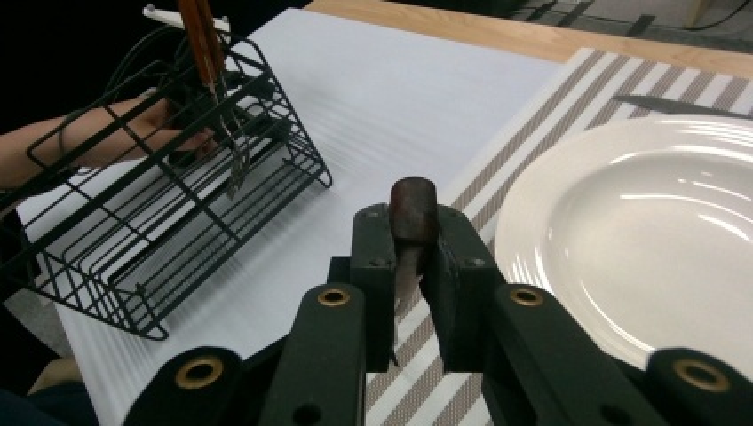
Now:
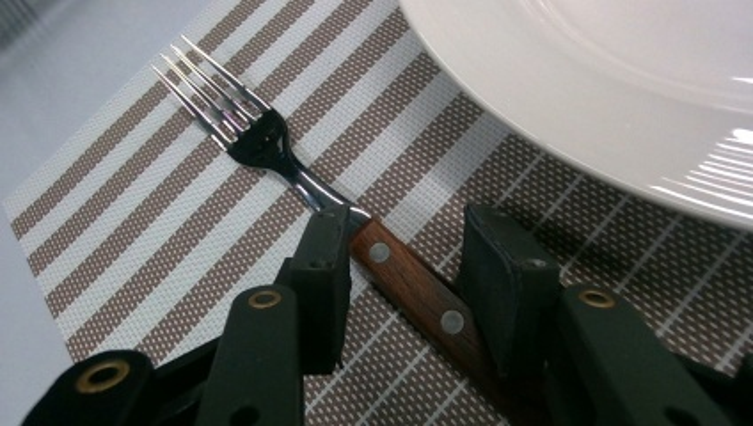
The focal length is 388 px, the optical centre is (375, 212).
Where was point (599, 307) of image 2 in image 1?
on the gripper
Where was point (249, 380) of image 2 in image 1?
on the gripper
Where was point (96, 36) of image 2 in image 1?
[288, 284]
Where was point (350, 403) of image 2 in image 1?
out of view
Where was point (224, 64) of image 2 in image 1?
hidden
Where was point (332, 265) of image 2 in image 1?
on the gripper
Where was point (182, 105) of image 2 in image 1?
hidden
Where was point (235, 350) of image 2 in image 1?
on the gripper
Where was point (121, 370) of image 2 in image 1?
on the gripper
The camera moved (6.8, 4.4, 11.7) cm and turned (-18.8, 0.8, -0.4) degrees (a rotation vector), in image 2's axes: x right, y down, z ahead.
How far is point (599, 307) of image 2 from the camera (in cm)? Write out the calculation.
In image 1: it moves with the camera, so can't triangulate
Depth by eye ≈ 6.4 cm
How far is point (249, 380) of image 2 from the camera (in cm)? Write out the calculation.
In image 1: it moves with the camera, so can't triangulate
Depth by eye ≈ 5.1 cm
